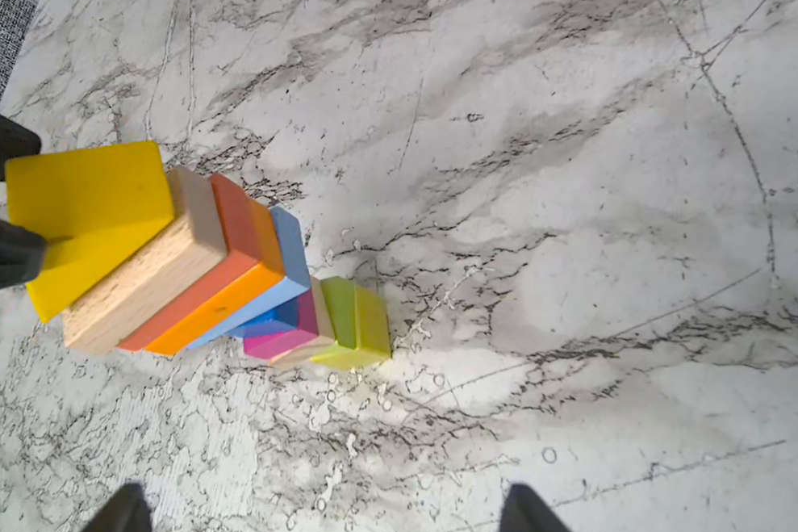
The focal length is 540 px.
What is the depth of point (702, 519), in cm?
18.3
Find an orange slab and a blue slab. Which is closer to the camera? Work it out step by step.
Orange slab: pixel (243, 278), depth ≈ 17.5 cm
Blue slab: pixel (291, 240), depth ≈ 19.8 cm
Comparison: 17.5 < 19.8
Answer: orange slab
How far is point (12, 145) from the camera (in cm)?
14.8
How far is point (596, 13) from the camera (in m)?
0.27
